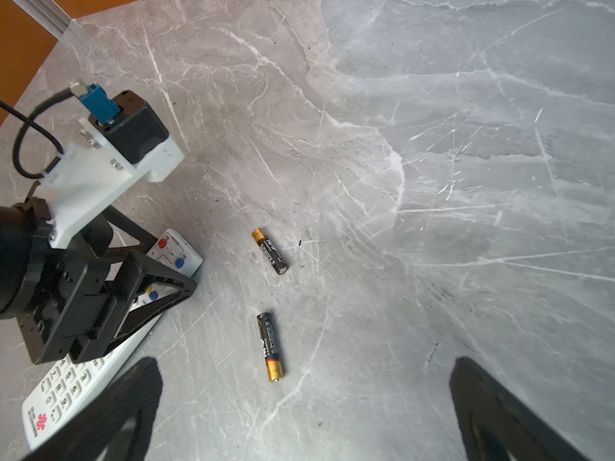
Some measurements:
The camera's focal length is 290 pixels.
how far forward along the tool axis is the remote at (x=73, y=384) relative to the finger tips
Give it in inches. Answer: 4 in or so.
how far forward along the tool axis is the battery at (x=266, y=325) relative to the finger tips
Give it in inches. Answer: 4 in or so.
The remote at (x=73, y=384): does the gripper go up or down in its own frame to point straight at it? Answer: Go down.
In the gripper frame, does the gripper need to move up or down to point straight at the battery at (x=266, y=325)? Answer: Move the gripper down.
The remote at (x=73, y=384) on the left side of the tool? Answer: yes
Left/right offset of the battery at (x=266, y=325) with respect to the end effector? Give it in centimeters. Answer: For the battery at (x=266, y=325): 3 cm left.
